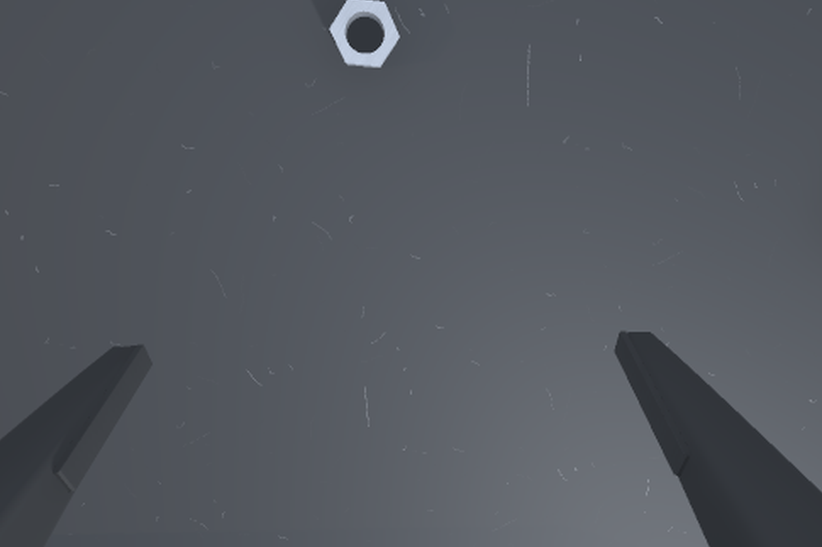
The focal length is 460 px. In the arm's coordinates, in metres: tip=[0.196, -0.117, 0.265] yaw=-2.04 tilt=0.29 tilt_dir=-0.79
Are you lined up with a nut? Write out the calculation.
Nut: at (363, 11)
Going straight down, the gripper lands at: (376, 187)
Offset right in the picture ≈ -0.001 m
Offset up in the picture ≈ 0.097 m
Picture right, in the arm's axes = (cos(yaw), sin(yaw)) = (cos(-2.04), sin(-2.04)) = (-0.452, -0.892)
Picture up, in the arm's axes = (-sin(yaw), cos(yaw)) = (0.892, -0.452)
Move = offset right × picture right + offset up × picture up = -0.001 × (-0.452, -0.892) + 0.097 × (0.892, -0.452) = (0.087, -0.043) m
Goal = tip + move = (0.196, -0.117) + (0.087, -0.043) = (0.283, -0.160) m
Length of the move = √(0.087² + (-0.043)²) = 0.097 m
Lined up (within 0.02 m)? 0.097 ≥ 0.02, so no
